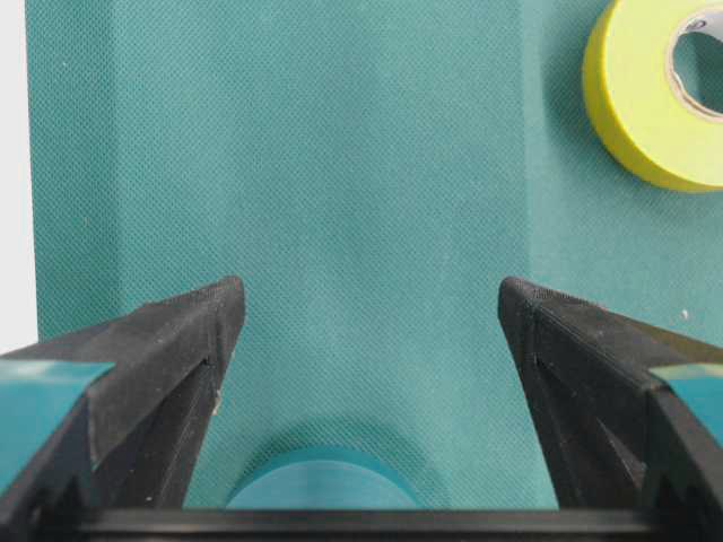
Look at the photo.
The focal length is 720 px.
The distance between the lens and the point at (x=42, y=304) is 22.3 cm.
The z-distance from the camera to the point at (x=186, y=185) is 22.7 cm.
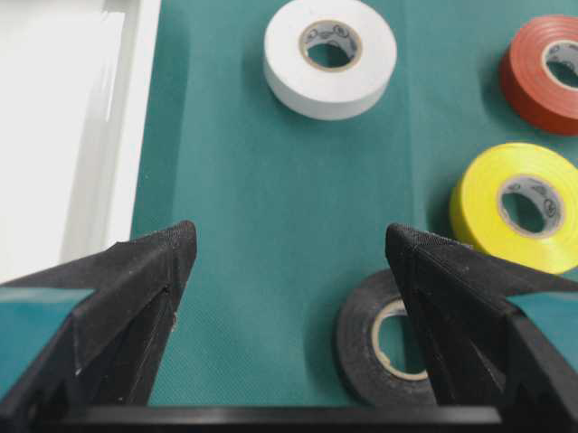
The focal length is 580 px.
The distance between the lens and the point at (x=394, y=73) is 34.4 cm.
The z-distance from the camera to the point at (x=56, y=273) is 11.5 cm.
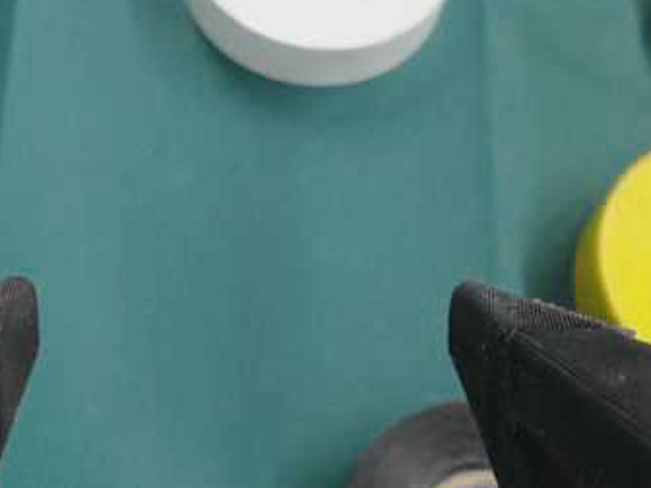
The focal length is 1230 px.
The distance between the lens and the point at (x=0, y=396) is 14.8 cm.
The z-distance from the camera to the point at (x=200, y=270) is 30.6 cm.
